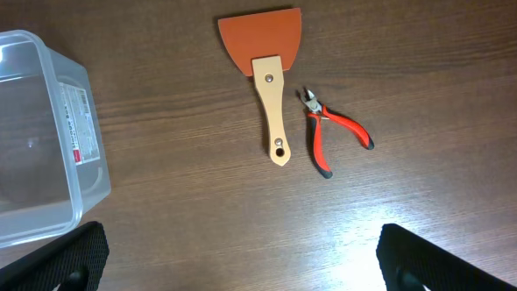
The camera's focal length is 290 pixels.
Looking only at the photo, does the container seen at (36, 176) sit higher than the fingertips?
Yes.
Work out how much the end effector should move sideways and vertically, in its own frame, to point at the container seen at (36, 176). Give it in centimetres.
The sideways and vertical offset from the gripper's axis to the container seen at (36, 176) is 25.4 centimetres left and 12.4 centimetres down.
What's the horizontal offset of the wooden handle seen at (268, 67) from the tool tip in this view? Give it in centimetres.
Roughly 3.3 centimetres right.
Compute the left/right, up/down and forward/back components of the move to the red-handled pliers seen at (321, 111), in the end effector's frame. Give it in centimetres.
You'd move 9.8 centimetres right, 5.0 centimetres down and 25.4 centimetres forward.
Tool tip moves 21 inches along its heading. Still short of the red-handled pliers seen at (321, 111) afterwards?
no
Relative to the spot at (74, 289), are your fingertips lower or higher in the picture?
The fingertips are higher in the picture.
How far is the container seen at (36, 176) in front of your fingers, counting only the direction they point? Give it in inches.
8.7 inches forward.
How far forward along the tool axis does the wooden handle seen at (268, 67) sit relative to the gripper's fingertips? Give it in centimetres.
26.5 centimetres in the pointing direction.
